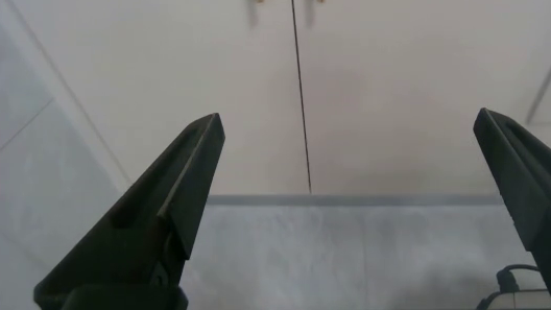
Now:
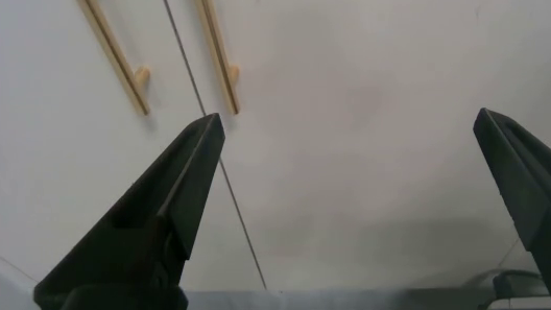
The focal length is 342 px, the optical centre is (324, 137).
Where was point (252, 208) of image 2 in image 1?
[313, 97]
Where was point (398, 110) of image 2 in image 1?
[426, 5]
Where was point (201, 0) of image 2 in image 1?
out of view
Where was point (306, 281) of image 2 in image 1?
[341, 184]
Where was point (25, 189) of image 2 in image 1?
[156, 72]
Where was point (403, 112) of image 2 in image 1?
[429, 7]
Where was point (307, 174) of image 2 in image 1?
[358, 63]
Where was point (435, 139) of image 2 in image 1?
[450, 32]
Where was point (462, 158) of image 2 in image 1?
[469, 51]
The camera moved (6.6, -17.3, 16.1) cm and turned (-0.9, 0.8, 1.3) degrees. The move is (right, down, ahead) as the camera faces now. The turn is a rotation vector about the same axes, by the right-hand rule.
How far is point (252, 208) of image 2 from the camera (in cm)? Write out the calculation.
Match in image 1: (313, 97)
Lens distortion: small
With the camera's turn undone = (313, 97) rotated by (0.9, -0.8, -1.3) degrees = (307, 92)
Shift in y = 92 - 208 = -116 px
Pixels from centre = 92 - 137 = -45 px
Depth = (focal length · move down - pixels from centre · move ahead) / shift = (342 · (-17.3) - (-45) · 16.1) / (-116) = (-5916.6 - (-724.5)) / (-116) = -5192.1 / (-116) = 44.8 cm
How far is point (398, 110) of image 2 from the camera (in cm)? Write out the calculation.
Match in image 1: (426, 5)
Lens distortion: small
With the camera's turn undone = (426, 5) rotated by (0.9, -0.8, -1.3) degrees = (418, -3)
Shift in y = -3 - 110 = -113 px
Pixels from centre = -3 - 137 = -140 px
Depth = (focal length · move down - pixels from centre · move ahead) / shift = (342 · (-17.3) - (-140) · 16.1) / (-113) = (-5916.6 - (-2254)) / (-113) = -3662.6 / (-113) = 32.4 cm
